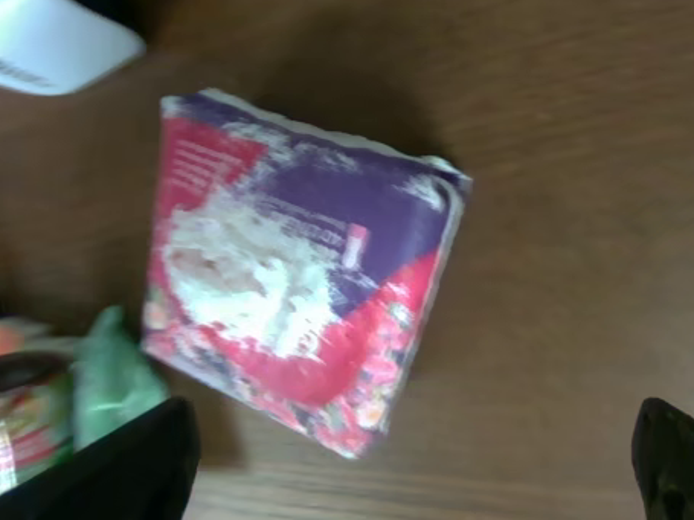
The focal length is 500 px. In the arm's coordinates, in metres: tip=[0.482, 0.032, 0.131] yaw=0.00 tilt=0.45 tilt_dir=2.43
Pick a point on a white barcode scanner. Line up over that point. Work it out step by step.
White barcode scanner: at (29, 31)
Going straight down, the gripper lands at: (518, 282)
Error right in the picture ≈ -0.226 m
Error up in the picture ≈ 0.115 m
Picture right, in the arm's axes = (cos(yaw), sin(yaw)) = (cos(0.00), sin(0.00)) = (1.000, 0.000)
Picture up, in the arm's axes = (-sin(yaw), cos(yaw)) = (0.000, 1.000)
Move = error right * picture right + error up * picture up = -0.226 * (1.000, 0.000) + 0.115 * (0.000, 1.000) = (-0.226, 0.115) m
New position = tip + move = (0.482, 0.032) + (-0.226, 0.115) = (0.256, 0.147) m
Distance to move = sqrt((-0.226)^2 + 0.115^2) = 0.254 m
Lined up before moving (within 0.02 m)? 0.254 >= 0.02, so no
